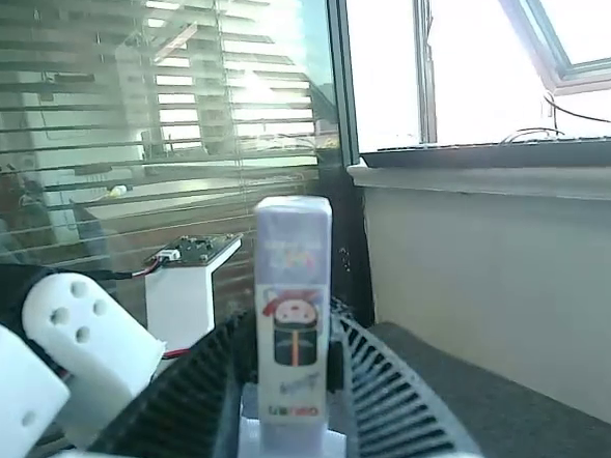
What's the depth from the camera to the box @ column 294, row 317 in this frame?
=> 4.3 in.
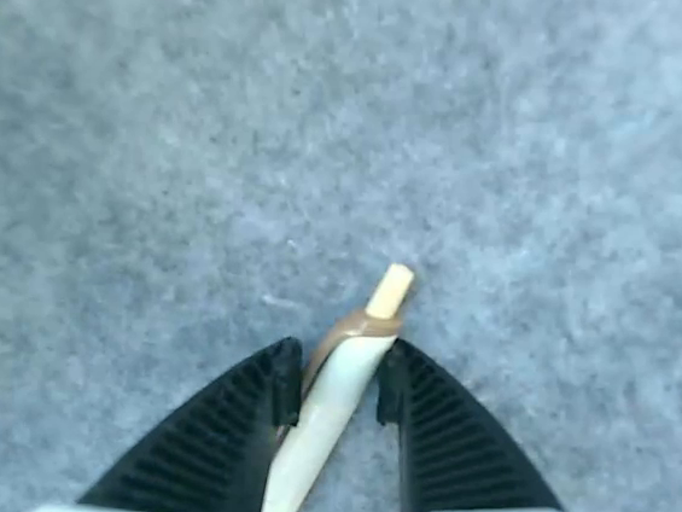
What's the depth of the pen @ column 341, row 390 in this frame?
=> 4.5 in.
